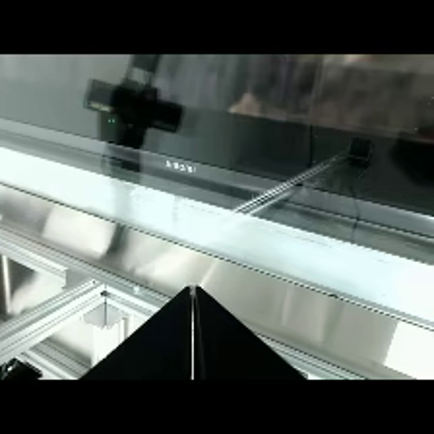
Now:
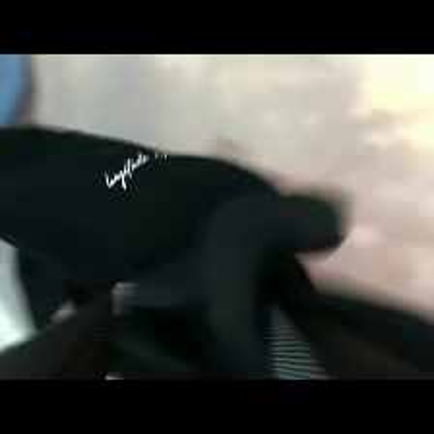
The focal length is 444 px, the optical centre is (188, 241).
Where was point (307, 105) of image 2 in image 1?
out of view
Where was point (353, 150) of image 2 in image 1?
out of view
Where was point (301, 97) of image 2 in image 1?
out of view
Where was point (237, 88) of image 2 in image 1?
out of view
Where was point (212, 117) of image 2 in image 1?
out of view
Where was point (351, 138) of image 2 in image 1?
out of view
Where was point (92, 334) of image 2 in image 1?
on the gripper
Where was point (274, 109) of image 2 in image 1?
out of view
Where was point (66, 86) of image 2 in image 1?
out of view
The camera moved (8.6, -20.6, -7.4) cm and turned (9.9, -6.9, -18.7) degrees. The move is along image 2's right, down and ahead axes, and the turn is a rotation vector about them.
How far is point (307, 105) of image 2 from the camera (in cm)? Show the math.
In image 1: out of view, so can't triangulate
Depth by eye ≈ 32.0 cm
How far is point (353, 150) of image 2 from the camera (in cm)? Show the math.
In image 1: out of view, so can't triangulate
Depth by eye ≈ 29.4 cm
